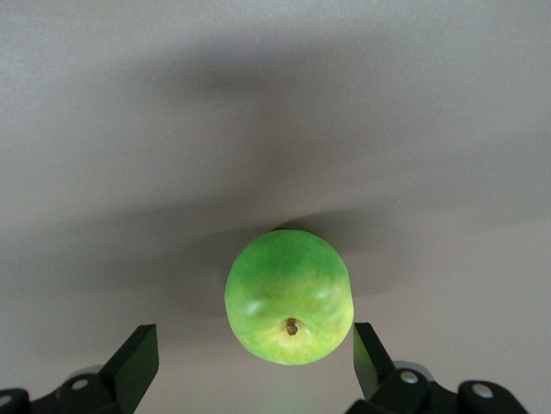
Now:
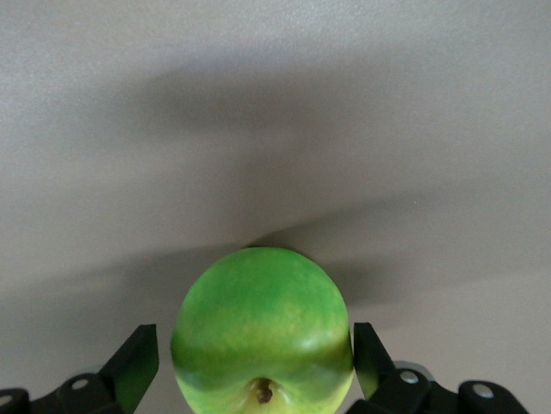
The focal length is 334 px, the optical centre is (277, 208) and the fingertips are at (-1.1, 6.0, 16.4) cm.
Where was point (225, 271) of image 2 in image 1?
[261, 247]
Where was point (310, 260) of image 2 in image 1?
[320, 238]
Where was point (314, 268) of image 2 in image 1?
[323, 244]
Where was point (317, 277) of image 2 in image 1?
[326, 249]
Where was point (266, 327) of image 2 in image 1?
[293, 282]
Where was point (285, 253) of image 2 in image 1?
[302, 233]
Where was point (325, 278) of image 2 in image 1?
[332, 250]
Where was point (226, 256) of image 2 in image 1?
[261, 236]
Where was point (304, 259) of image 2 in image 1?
[316, 237]
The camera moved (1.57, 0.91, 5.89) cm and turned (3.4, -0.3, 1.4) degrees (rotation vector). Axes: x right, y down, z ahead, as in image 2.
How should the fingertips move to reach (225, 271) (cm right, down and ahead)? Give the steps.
Same point in image 1: (261, 247)
Lens distortion: small
Without the rotation = (261, 247) rotated by (-3.4, 0.3, -1.4) degrees = (264, 268)
Disparity in x = 264 - 225 = 39 px
Pixels from centre = 264 - 277 = -13 px
Depth = (focal length * move right - pixels from centre * move ahead) / disparity = (334 * 1.57 - (-13) * 5.89) / 39 = (524.38 - (-76.57)) / 39 = 600.95 / 39 = 15.4 cm
Right of the camera = (x - centre x) * depth / focal length = (225 - 277) * 15.4 / 334 = -2.4 cm
Down from the camera = (y - centre y) * depth / focal length = (271 - 208) * 15.4 / 334 = 2.9 cm
From the fingertips = (right, down, depth) - fingertips = (-2.4, 2.9, 15.4) - (-1.1, 6.0, 16.4) = (-1.3, -3.1, -1.0) cm
Between the fingers? no
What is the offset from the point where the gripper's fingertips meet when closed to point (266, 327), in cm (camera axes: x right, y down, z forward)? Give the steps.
Same point in image 1: (293, 282)
Lens distortion: small
Without the rotation = (293, 282) rotated by (-3.4, 0.3, -1.4) degrees = (297, 303)
Disparity in x = 297 - 266 = 31 px
Pixels from centre = 297 - 277 = 20 px
Depth = (focal length * move right - pixels from centre * move ahead) / disparity = (334 * 1.57 - 20 * 5.89) / 31 = (524.38 - 117.8) / 31 = 406.58 / 31 = 13.1 cm
Right of the camera = (x - centre x) * depth / focal length = (266 - 277) * 13.1 / 334 = -0.4 cm
Down from the camera = (y - centre y) * depth / focal length = (327 - 208) * 13.1 / 334 = 4.7 cm
From the fingertips = (right, down, depth) - fingertips = (-0.4, 4.7, 13.1) - (-1.1, 6.0, 16.4) = (0.7, -1.3, -3.3) cm
Between the fingers? maybe
